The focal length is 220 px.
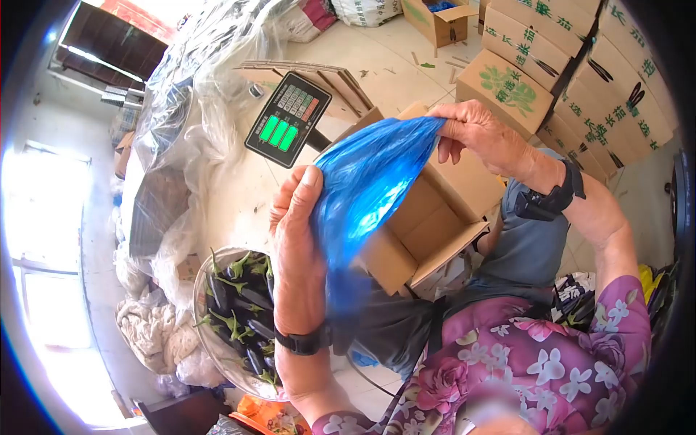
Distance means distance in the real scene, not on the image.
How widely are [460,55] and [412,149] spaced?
914 mm

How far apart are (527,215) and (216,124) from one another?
4.357 ft

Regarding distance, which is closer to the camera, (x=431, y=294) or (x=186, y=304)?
(x=431, y=294)

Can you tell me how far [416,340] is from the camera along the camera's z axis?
35.9 cm

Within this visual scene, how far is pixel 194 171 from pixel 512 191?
141.4cm

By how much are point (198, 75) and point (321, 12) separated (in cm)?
80.5

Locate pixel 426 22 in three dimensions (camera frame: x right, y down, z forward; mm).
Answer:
(332, -784, 672)

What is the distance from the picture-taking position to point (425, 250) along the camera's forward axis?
0.623 metres

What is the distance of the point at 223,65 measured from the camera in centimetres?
93.2

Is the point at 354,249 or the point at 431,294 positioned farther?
the point at 431,294

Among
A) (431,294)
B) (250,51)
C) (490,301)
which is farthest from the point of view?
(250,51)

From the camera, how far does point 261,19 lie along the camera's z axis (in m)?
0.807

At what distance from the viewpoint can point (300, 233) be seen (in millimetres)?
194

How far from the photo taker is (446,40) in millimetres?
727

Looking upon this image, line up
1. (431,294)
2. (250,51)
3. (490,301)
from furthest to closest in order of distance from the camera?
(250,51) → (431,294) → (490,301)

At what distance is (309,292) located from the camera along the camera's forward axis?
0.220 metres

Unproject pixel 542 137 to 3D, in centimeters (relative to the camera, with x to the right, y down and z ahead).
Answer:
(70.6, -24.9, 55.3)

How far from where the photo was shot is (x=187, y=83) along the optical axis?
992mm

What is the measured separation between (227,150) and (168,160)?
48.9 centimetres

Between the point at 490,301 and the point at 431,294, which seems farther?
the point at 431,294

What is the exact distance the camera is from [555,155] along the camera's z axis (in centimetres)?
24.8

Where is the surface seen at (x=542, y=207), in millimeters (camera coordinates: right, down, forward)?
(259, 4, 215)

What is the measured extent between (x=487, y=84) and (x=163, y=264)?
5.442ft
